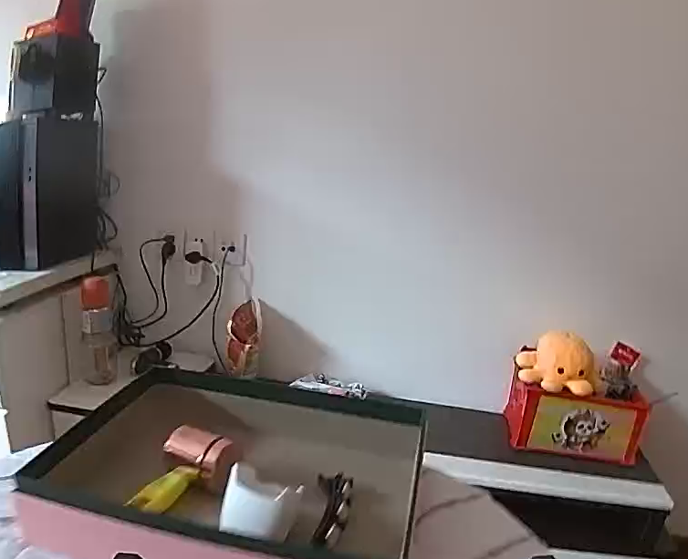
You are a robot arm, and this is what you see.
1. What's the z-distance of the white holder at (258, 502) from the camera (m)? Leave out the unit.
0.35
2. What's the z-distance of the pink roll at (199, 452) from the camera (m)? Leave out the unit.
0.42
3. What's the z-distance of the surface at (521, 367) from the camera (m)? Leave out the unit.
1.26
